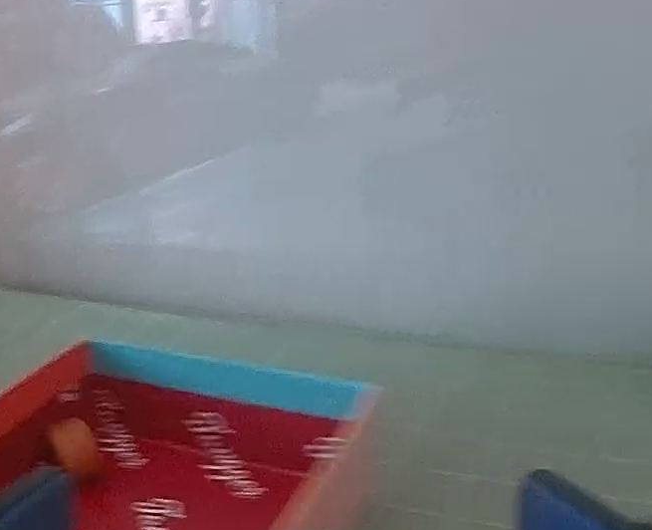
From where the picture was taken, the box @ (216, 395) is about 36.6 centimetres away.
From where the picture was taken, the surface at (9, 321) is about 55.8 centimetres away.
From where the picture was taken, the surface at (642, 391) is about 42.2 centimetres away.
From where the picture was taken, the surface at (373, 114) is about 49.3 centimetres away.
